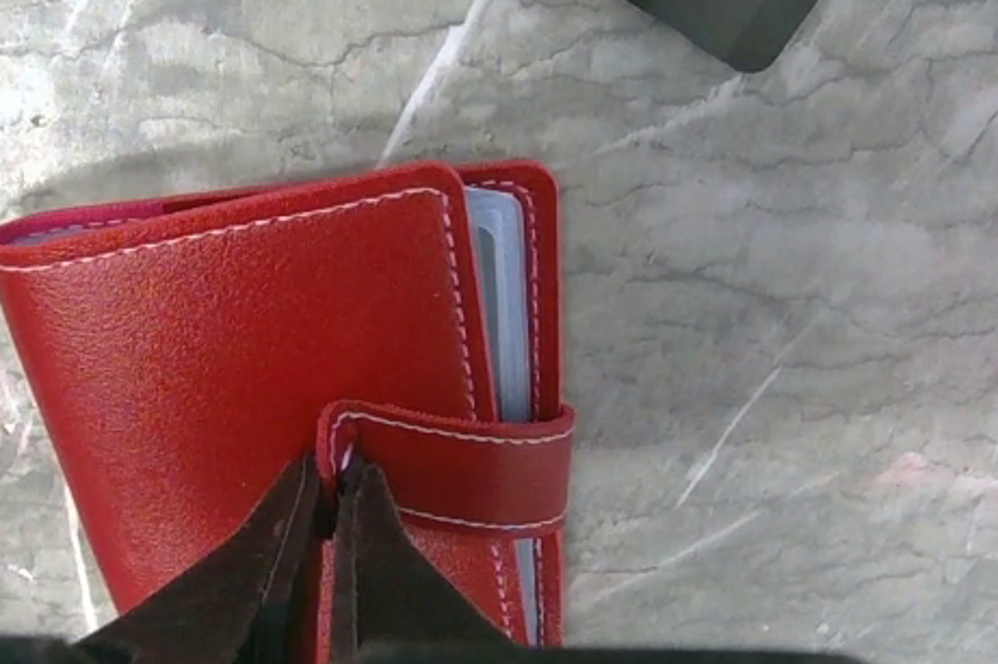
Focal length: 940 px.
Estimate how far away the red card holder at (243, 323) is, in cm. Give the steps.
Physical size ≈ 8.0 cm
Opposite edges: (48, 433), (560, 399)
Apparent size = √((560 - 48)² + (433 - 399)²) = 513 px
Depth = focal length × physical size / apparent size = 940 × 8.0 / 513 = 14.7 cm
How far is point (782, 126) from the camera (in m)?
0.137
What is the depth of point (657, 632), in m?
0.188
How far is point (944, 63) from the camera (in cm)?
13.3
